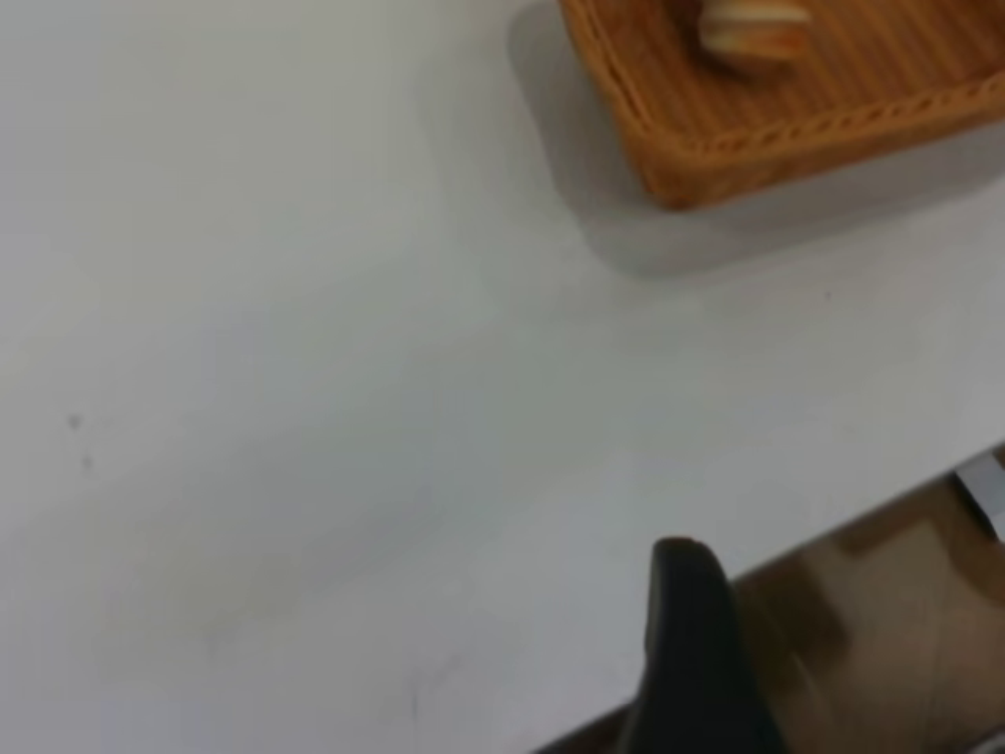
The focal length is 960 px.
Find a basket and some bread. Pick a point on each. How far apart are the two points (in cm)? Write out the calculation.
Basket: pixel (899, 74), depth ≈ 53.5 cm
Bread: pixel (756, 35), depth ≈ 50.4 cm
Offset across the image ≈ 8.7 cm
Depth offset = 53.5 - 50.4 = 3.1 cm
Distance = √(offset across the image² + depth offset²) = √(8.7² + 3.1²) = 9.2 cm
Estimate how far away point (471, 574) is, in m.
0.392
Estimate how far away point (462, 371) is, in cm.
44.1
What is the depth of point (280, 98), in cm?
52.4
